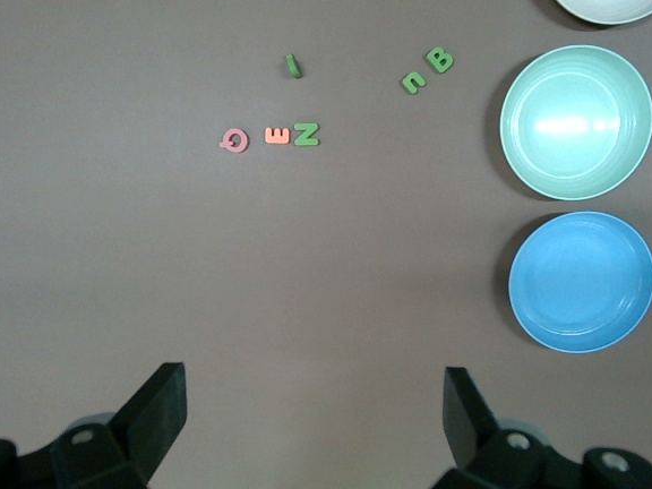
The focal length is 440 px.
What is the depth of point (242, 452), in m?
0.664
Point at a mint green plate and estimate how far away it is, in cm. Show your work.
Position in the image: (577, 114)
Edge pixels: (576, 45), (576, 199)
Apparent size = 199 - 45 = 154 px
Physical size: about 19.8 cm
Distance from the camera = focal length * physical size / apparent size = 440 * 19.8 / 154 = 56.6 cm
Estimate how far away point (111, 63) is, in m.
0.593
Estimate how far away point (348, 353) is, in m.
0.640
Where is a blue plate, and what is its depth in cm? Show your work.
Position in the image: (582, 280)
Edge pixels: (530, 334), (634, 230)
Apparent size = sqrt((634 - 530)^2 + (334 - 230)^2) = 147 px
Physical size: about 19.7 cm
Distance from the camera = focal length * physical size / apparent size = 440 * 19.7 / 147 = 59.0 cm
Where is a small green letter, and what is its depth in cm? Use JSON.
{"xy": [438, 58], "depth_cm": 58.3}
